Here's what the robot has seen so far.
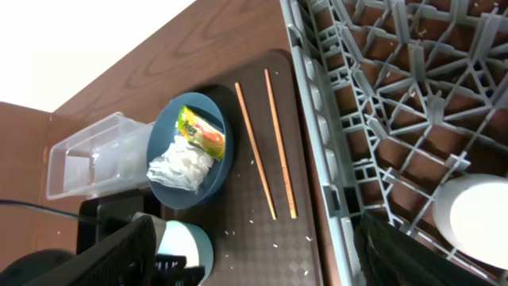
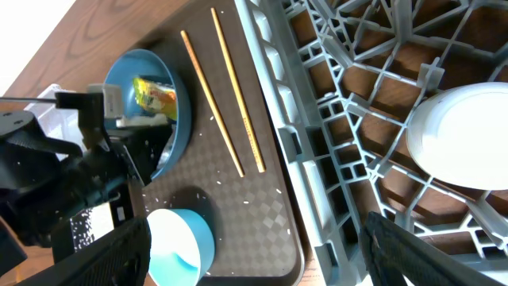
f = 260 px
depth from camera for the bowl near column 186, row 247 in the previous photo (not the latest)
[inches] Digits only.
16.6
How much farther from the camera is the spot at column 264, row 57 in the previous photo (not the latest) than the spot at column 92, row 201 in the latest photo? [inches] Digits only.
5.6
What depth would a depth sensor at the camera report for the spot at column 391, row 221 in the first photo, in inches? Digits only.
11.0
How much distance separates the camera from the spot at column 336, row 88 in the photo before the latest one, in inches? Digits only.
13.6
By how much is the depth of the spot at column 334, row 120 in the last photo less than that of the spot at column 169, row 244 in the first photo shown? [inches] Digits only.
6.9
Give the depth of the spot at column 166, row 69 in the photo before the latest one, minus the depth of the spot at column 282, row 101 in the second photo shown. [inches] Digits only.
15.1
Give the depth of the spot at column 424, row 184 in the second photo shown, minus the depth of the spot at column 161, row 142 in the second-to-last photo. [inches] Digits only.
-11.2
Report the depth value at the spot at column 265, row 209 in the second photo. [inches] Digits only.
12.8
